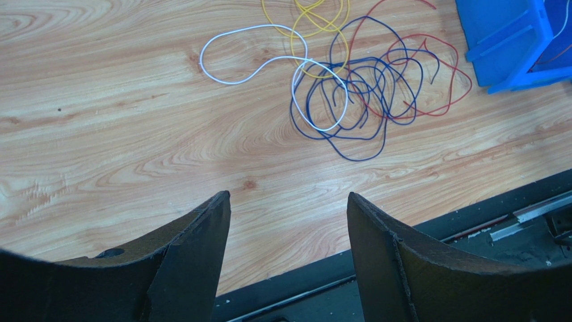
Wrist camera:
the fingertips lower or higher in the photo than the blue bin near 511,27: Lower.
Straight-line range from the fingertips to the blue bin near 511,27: 0.402 metres.
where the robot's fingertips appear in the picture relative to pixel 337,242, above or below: Above.
